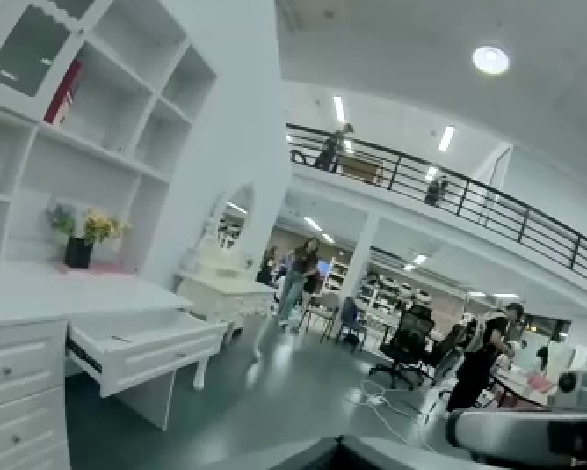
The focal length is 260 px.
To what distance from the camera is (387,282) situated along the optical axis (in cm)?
454.5

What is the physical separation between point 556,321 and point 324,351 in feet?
21.00

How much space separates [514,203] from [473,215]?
0.90 metres

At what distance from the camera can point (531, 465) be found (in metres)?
0.08

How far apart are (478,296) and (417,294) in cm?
248.9

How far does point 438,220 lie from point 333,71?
3476 mm

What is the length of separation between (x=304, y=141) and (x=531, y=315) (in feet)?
23.03

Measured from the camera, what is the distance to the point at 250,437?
1.34m

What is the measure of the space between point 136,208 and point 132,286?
0.48 metres

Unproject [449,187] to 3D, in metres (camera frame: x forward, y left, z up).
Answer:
(4.737, -2.932, 1.058)

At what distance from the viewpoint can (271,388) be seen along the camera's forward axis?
2090 mm

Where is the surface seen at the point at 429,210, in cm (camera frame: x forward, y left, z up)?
(432.1, -231.2, 51.9)

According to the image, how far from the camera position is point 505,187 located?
14.479 feet

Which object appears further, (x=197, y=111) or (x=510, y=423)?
(x=197, y=111)

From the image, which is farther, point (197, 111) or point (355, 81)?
point (355, 81)

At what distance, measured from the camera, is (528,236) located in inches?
154.41

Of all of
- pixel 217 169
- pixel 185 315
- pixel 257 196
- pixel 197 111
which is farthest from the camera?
pixel 257 196

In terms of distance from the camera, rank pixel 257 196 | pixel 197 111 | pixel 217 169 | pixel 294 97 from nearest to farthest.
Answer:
pixel 197 111, pixel 217 169, pixel 257 196, pixel 294 97

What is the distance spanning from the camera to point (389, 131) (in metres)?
6.21

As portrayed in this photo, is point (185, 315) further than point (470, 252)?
No

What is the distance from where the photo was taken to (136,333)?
3.119 feet

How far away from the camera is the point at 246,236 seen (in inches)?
108.47

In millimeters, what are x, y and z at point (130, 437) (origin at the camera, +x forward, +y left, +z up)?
(1030, 900, -962)
